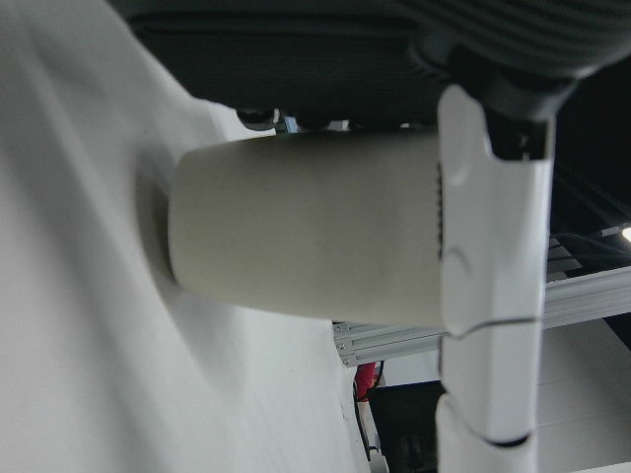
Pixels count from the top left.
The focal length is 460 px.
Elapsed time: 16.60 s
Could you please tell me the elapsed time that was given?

16.60 s

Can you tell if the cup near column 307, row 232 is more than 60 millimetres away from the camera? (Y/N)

Y.

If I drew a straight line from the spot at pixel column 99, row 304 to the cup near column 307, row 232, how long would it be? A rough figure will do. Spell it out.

Fifty-seven millimetres.

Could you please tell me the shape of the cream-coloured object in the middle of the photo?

Roughly a tapered cylinder

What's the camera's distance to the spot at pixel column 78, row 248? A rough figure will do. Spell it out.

One hundred fifteen millimetres.

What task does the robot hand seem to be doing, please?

Grasping a pale, cup-like object

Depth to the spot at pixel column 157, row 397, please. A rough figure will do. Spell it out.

One hundred thirty-eight millimetres.

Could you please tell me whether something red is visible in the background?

Yes, there is a small red item in the background.

